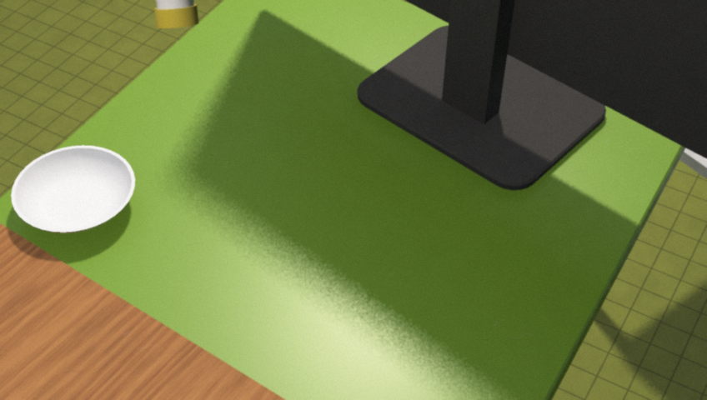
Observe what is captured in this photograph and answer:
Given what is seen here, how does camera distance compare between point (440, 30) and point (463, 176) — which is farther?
point (440, 30)

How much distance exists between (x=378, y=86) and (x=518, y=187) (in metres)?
0.196

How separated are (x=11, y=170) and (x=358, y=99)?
48.03 inches

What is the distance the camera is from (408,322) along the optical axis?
923 millimetres

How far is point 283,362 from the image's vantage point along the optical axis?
2.932 feet

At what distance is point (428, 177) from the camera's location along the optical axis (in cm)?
104.6

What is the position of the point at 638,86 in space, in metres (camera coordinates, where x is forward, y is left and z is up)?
(0.955, -0.253, 0.101)

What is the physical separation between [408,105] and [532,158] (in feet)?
0.466

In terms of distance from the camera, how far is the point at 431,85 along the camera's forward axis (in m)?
1.127

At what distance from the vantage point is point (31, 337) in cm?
90.6

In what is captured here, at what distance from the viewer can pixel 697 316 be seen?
74.49 inches

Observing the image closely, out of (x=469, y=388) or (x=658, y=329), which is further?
(x=658, y=329)

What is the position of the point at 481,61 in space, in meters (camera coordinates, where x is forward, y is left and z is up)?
(1.038, -0.124, 0.134)

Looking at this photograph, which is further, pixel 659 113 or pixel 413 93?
pixel 413 93

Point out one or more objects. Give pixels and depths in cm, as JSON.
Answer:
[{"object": "bowl", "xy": [72, 189], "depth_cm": 102.5}]

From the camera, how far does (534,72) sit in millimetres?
1143

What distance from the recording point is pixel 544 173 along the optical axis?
3.438 feet

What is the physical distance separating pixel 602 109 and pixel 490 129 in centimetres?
12.2
